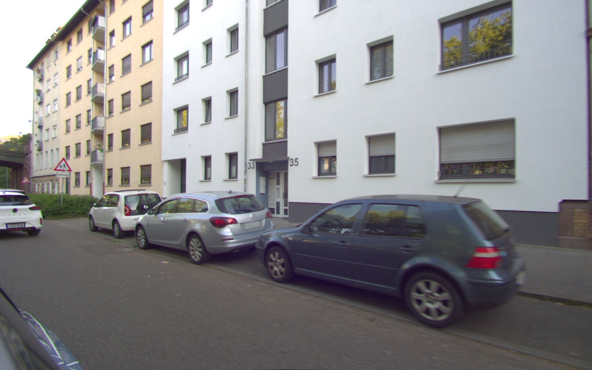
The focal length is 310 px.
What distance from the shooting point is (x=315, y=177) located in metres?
11.2

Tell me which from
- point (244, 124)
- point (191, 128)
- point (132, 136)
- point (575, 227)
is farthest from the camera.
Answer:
point (132, 136)

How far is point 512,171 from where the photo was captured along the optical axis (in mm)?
7808

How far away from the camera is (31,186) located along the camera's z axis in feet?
133

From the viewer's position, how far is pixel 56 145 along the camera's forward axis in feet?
112

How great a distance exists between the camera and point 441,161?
345 inches

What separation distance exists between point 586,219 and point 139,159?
2242 cm

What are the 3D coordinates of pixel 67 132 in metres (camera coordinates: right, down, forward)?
(-23.58, -5.25, 32.33)

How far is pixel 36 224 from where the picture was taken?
31.5 feet

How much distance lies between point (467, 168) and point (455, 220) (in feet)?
19.1

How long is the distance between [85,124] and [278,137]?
24.0 metres

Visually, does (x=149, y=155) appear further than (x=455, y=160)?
Yes

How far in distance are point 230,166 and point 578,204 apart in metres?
12.6

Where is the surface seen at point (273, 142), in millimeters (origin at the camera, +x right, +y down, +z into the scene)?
(-777, -1731, 13212)

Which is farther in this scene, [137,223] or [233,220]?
[137,223]

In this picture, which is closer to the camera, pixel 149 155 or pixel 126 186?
pixel 149 155

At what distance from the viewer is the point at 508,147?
7.78 m

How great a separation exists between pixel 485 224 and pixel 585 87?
19.2 ft

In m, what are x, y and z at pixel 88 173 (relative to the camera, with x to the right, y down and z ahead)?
(-18.41, -0.95, 27.85)

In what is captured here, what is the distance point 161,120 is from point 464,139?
676 inches

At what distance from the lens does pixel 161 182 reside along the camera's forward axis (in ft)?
63.2

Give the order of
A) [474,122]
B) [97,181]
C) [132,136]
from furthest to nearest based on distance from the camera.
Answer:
[97,181], [132,136], [474,122]

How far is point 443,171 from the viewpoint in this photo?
875cm
